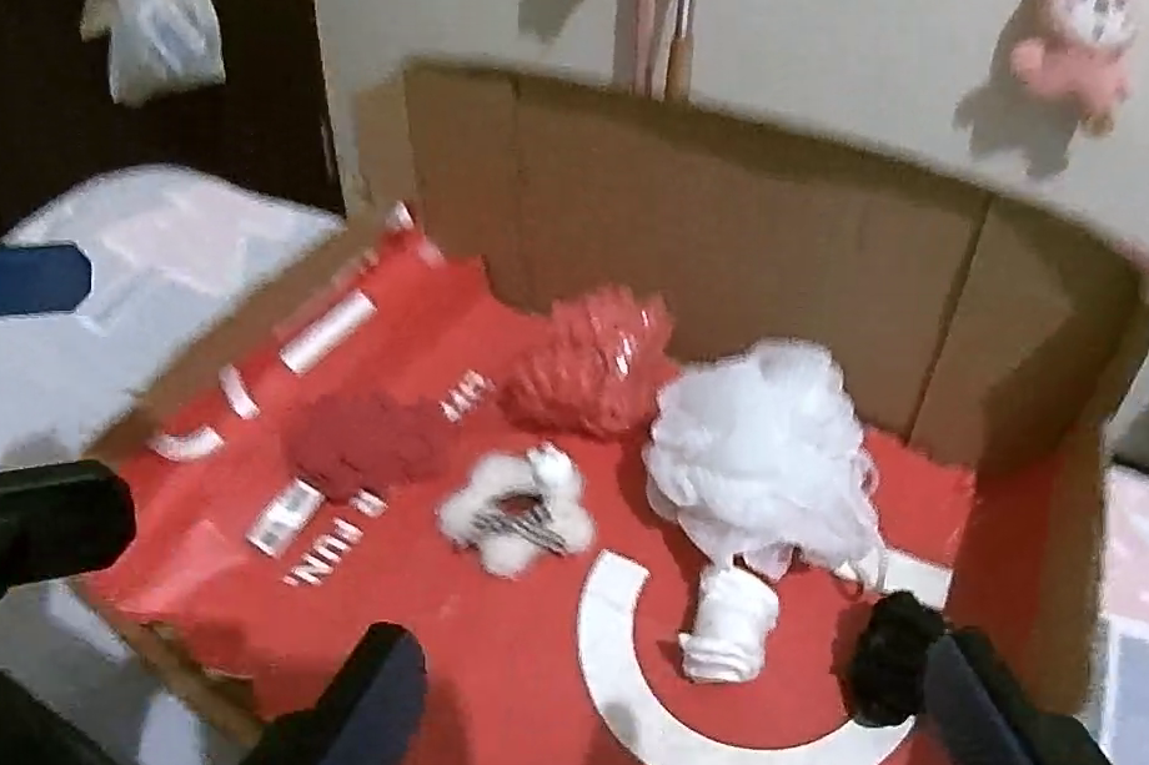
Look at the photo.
(1) To bring the white fluffy bunny scrunchie into the middle of the view after focusing on the black soft ball, should I tell the operator to pan left or right?
Solution: left
(2) Scanning the photo from right to left, which object comes up first: the black soft ball or the white fluffy bunny scrunchie?
Solution: the black soft ball
(3) With y pointing up, when moving the mouse from the white fluffy bunny scrunchie to the black soft ball, is the vertical offset positive or negative?
Solution: negative
(4) With pixel rows counted downward from the top edge, which has the smaller row number, the black soft ball or the white fluffy bunny scrunchie?
Solution: the white fluffy bunny scrunchie
